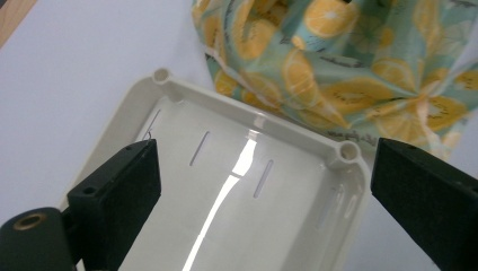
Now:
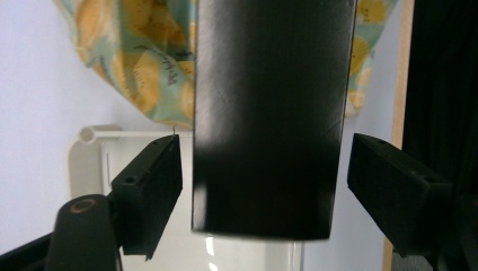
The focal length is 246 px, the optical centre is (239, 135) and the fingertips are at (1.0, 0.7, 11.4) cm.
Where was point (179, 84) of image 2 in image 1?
[290, 46]
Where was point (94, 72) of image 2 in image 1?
[200, 36]
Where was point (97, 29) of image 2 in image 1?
out of view
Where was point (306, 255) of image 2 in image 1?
out of view
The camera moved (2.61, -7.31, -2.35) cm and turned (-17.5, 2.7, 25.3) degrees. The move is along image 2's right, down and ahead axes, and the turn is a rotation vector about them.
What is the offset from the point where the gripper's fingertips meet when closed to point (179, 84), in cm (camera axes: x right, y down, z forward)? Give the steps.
In image 1: (290, 46)
Lens distortion: small
Corrected for the turn = (290, 46) rotated by (17.5, -2.7, -25.3) degrees = (218, -64)
Disparity in y = -64 − 84 = -148 px
Pixels from centre = -64 − 135 = -199 px
Depth = (focal length × move down − pixels from centre × move ahead) / disparity = (246 × (-7.31) − (-199) × (-2.35)) / (-148) = (-1798.26 − 467.65) / (-148) = -2265.91 / (-148) = 15.3 cm
Right of the camera = (x − centre x) × depth / focal length = (179 − 239) × 15.3 / 246 = -3.7 cm
Down from the camera = (y − centre y) × depth / focal length = (84 − 135) × 15.3 / 246 = -3.2 cm
Offset = (right, down, depth) − fingertips = (-3.7, -3.2, 15.3) − (1.0, 0.7, 11.4) = (-4.7, -3.9, 3.9) cm
Between the fingers? no
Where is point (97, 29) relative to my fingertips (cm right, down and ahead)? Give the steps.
In image 1: out of view, so can't triangulate
Estimated depth ≈ 14.5 cm
Right of the camera = (x − centre x) × depth / focal length = (97 − 239) × 14.5 / 246 = -8.4 cm
Down from the camera = (y − centre y) × depth / focal length = (29 − 135) × 14.5 / 246 = -6.2 cm
Offset = (right, down, depth) − fingertips = (-8.4, -6.2, 14.5) − (1.0, 0.7, 11.4) = (-9.4, -6.9, 3.1) cm
Between the fingers? no
